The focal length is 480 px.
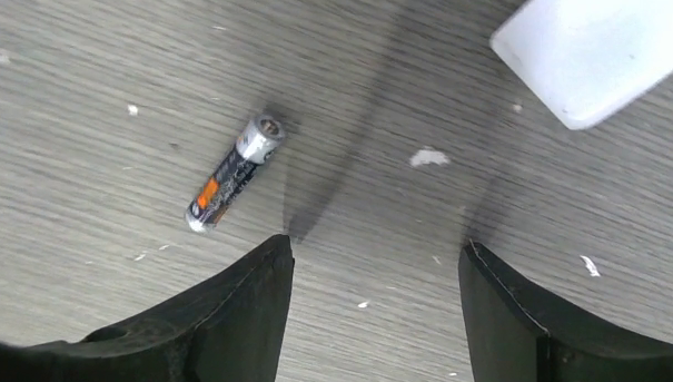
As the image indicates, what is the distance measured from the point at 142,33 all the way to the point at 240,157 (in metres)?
0.04

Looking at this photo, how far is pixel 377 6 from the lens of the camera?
4.43 inches

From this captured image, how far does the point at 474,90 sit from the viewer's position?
0.12 metres

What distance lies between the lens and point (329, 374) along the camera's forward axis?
0.634ft

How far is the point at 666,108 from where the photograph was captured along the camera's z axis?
114 mm

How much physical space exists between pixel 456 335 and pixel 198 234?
9.6 centimetres

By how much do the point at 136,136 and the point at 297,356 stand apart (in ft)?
0.34

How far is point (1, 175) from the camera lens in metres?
0.16

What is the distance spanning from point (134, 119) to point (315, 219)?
0.193ft

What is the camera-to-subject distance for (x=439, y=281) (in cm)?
15.7

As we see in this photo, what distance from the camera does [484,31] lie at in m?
0.11

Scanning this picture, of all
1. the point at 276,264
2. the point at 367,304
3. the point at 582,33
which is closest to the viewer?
the point at 582,33

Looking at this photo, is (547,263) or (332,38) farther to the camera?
(547,263)

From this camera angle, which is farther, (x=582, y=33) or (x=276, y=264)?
(x=276, y=264)

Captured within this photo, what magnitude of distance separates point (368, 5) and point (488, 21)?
0.094 ft

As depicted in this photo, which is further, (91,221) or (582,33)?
(91,221)

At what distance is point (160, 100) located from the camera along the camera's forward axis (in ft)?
0.45

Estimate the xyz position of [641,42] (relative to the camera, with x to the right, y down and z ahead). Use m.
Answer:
(0.069, -0.034, 0.102)

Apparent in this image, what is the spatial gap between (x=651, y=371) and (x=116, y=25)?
0.13 metres

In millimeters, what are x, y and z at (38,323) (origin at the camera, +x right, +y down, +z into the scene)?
(-117, 52, 201)

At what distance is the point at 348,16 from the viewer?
0.377ft

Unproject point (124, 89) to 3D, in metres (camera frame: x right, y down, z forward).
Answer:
(-0.057, -0.027, 0.136)

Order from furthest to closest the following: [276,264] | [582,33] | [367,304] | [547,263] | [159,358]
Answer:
1. [367,304]
2. [547,263]
3. [276,264]
4. [582,33]
5. [159,358]
